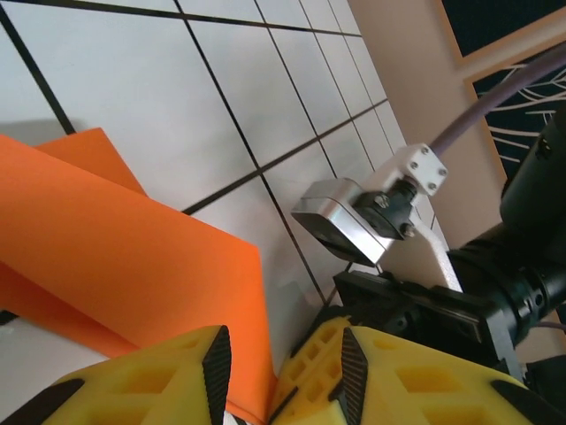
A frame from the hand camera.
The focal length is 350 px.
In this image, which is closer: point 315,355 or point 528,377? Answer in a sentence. That's point 315,355.
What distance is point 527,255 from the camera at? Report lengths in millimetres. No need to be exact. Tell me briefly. Estimated at 189 millimetres.
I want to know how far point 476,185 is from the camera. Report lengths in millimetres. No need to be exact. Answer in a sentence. The depth is 588 millimetres.
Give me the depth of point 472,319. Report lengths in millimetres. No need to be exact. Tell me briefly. 144 millimetres, roughly.
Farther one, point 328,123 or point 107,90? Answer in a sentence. It's point 328,123.
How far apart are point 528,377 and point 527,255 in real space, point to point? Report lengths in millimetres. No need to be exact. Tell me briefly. 297 millimetres or so.
